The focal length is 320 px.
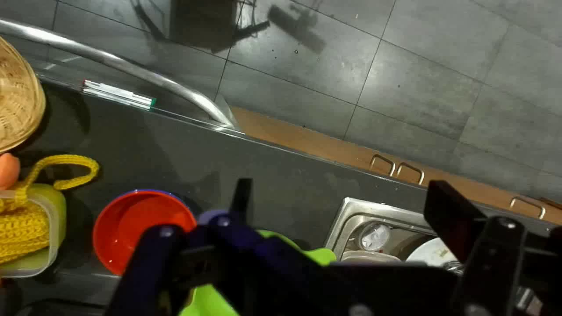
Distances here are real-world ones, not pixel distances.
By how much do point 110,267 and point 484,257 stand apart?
1.586 feet

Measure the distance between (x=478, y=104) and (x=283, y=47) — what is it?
3.138 feet

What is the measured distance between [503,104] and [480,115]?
0.423 feet

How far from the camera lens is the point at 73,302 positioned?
502 mm

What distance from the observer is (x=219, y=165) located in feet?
1.639

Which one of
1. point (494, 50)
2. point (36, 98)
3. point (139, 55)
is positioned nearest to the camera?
point (36, 98)

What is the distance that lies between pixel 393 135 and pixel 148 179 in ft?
3.972

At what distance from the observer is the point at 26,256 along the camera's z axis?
0.431 m

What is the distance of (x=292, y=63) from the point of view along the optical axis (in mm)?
1288

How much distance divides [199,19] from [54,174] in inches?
35.41

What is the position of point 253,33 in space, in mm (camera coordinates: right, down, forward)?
(-106, -476, 1228)

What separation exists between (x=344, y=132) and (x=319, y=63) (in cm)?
31.5

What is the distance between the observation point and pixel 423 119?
1464mm

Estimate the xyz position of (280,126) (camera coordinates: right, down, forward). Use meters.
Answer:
(-0.003, -0.121, 1.226)

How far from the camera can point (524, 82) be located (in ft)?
4.970

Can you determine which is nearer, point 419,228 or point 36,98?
point 36,98

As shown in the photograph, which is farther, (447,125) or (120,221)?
(447,125)

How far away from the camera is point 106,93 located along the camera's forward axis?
0.461 metres

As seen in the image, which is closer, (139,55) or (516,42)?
(139,55)

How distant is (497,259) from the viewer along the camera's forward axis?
9.0 cm

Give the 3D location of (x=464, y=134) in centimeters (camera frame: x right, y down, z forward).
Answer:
(86.7, -11.5, 152.7)

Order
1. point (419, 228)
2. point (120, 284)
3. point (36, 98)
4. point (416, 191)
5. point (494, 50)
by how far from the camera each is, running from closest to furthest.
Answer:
point (120, 284) < point (36, 98) < point (416, 191) < point (419, 228) < point (494, 50)

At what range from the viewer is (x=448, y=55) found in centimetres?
140.1
